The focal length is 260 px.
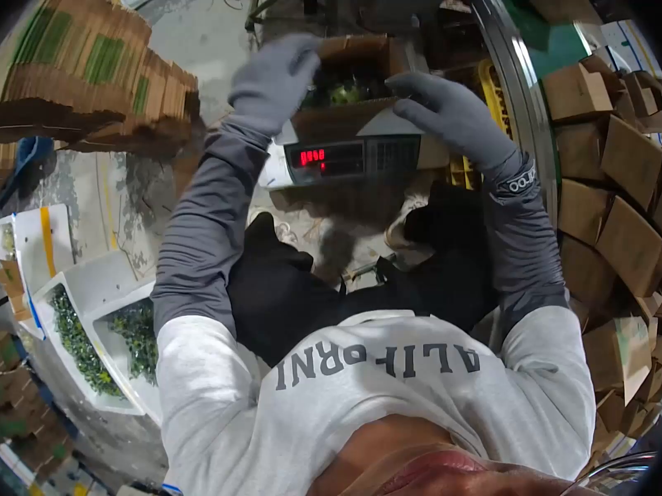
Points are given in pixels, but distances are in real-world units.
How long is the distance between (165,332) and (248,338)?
0.386 ft

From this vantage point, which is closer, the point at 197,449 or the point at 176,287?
the point at 197,449

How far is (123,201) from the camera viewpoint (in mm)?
631

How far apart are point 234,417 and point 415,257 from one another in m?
0.662

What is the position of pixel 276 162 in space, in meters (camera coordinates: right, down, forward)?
(-0.125, -0.199, 0.558)

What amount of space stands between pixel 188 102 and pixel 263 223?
1.470 feet

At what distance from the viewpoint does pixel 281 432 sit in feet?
0.525

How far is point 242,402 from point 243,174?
22.6 cm

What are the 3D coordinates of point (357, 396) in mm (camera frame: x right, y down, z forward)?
(24, 126, 191)

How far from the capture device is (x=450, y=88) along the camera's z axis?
0.205 metres

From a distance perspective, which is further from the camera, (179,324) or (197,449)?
(179,324)

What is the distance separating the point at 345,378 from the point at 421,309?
212 millimetres

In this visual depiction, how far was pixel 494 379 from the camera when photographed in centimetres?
16.1

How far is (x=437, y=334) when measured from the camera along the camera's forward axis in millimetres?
227

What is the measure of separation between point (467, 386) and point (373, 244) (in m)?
0.568

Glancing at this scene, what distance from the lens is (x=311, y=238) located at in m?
0.709

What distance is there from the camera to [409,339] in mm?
230

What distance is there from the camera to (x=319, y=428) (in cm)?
16.3

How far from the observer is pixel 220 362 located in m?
0.204

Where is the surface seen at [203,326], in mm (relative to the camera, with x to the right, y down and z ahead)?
(-122, 76, 215)
